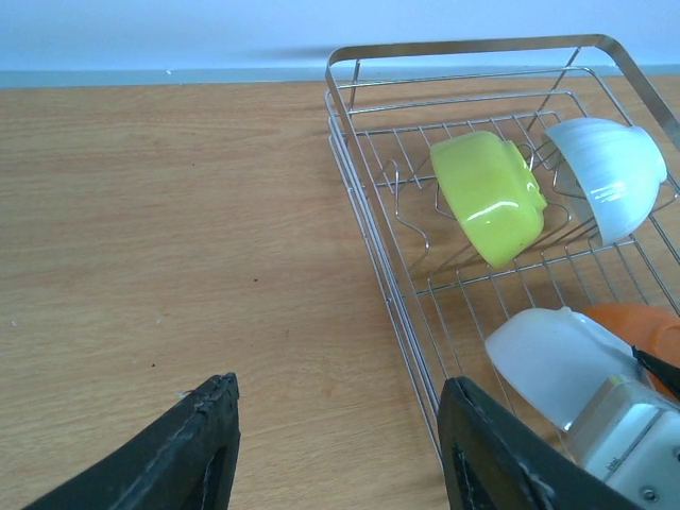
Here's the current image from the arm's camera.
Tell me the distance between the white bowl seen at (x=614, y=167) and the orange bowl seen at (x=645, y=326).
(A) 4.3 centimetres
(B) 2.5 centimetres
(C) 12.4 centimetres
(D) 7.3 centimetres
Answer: C
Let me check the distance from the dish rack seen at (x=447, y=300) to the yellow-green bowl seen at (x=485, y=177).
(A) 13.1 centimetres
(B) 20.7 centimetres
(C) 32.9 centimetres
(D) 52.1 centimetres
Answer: A
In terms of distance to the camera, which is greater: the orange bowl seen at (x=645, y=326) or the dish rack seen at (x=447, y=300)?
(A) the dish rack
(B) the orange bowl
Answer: A
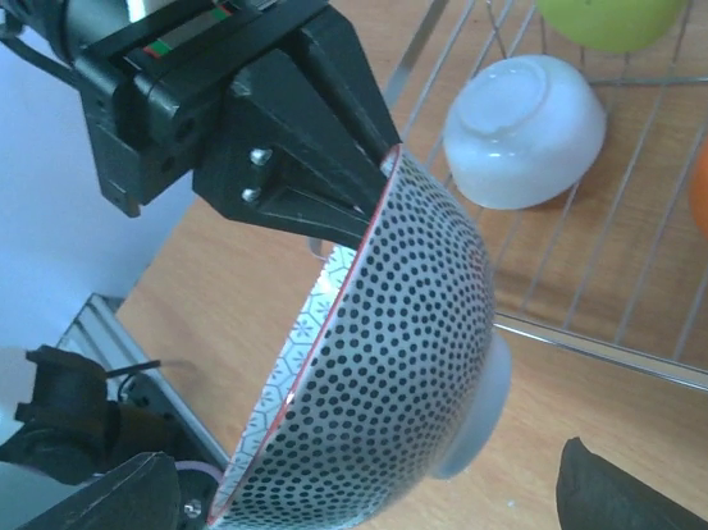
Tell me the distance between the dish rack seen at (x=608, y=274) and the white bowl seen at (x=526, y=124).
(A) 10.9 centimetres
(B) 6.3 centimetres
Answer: A
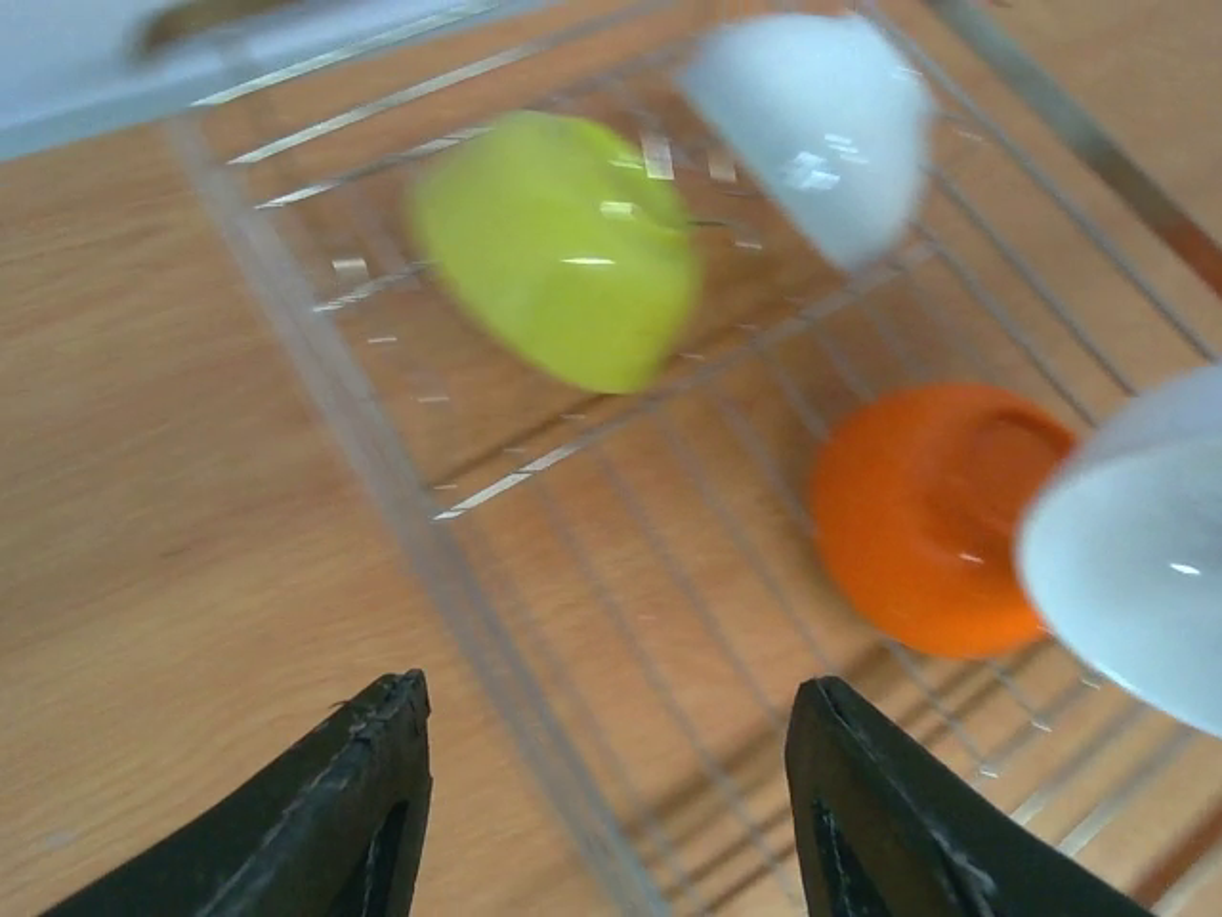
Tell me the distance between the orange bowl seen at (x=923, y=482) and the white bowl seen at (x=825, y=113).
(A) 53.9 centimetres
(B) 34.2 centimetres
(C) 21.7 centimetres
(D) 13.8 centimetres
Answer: D
